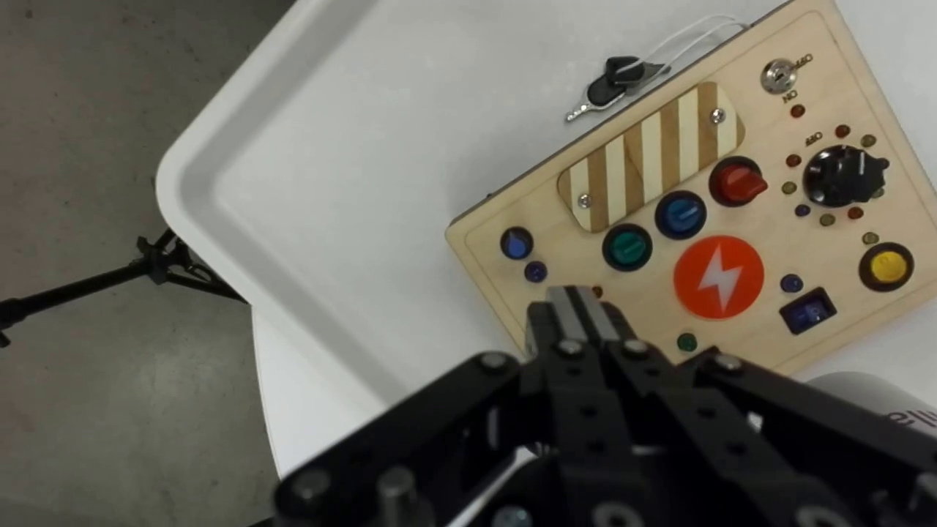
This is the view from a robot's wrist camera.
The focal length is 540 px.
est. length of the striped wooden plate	8.1 centimetres
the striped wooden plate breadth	3.2 centimetres
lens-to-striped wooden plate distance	23.6 centimetres
